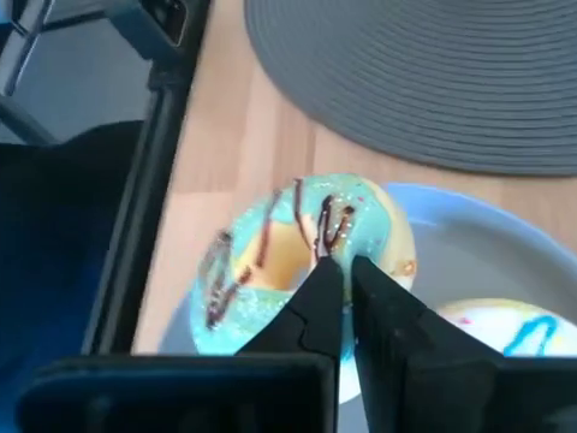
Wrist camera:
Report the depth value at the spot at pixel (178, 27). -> 0.272 m.
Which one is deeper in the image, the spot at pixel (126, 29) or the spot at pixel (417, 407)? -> The spot at pixel (126, 29).
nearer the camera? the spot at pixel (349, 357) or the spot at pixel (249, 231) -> The spot at pixel (349, 357).
